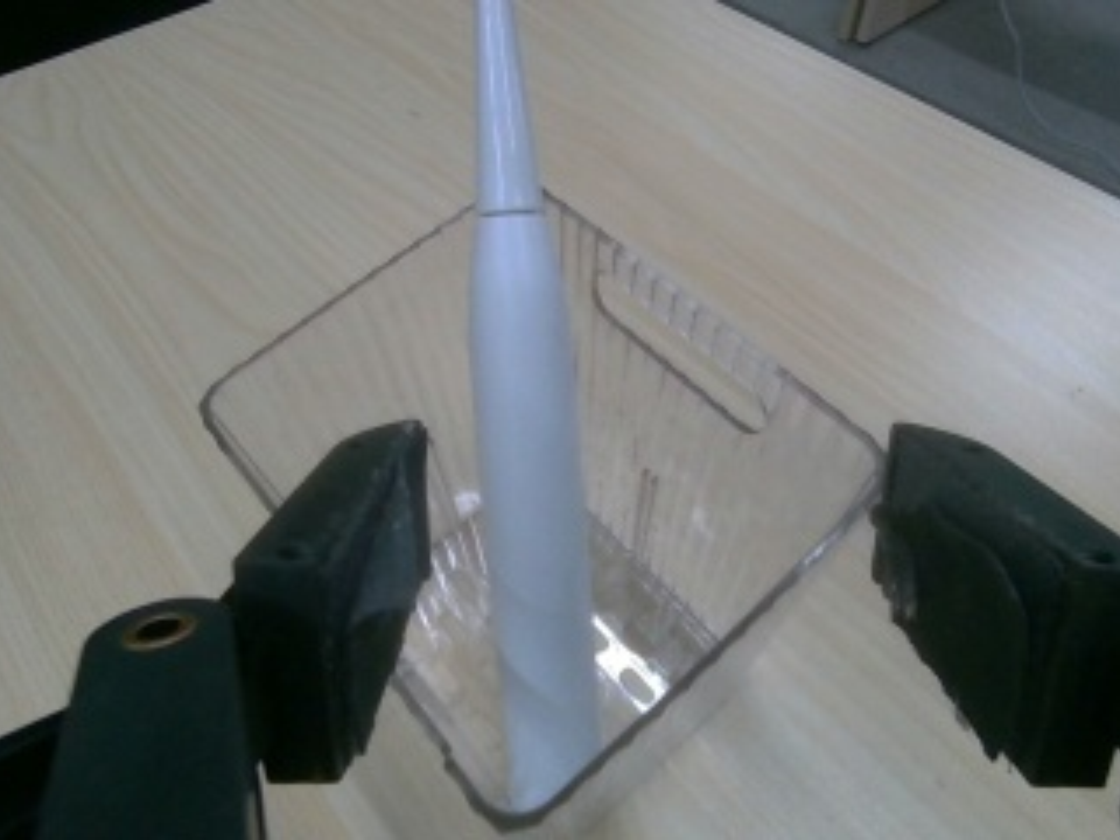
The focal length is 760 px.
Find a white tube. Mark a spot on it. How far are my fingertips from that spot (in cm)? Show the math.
Where the fingertips would meet: pixel (643, 464), depth ≈ 11.2 cm
White tube: pixel (519, 309), depth ≈ 16.4 cm
Forward = object depth − fingertip depth = 16.4 − 11.2 = 5.2 cm
Right of the fingertips ≈ -2.2 cm
Down from the fingertips ≈ -3.0 cm
Straight-line distance = √(forward² + right² + down²) = √(5.2² + (-2.2)² + (-3.0)²) = 6.4 cm
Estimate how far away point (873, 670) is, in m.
0.228
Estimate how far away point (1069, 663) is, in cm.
6.8
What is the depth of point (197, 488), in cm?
26.7
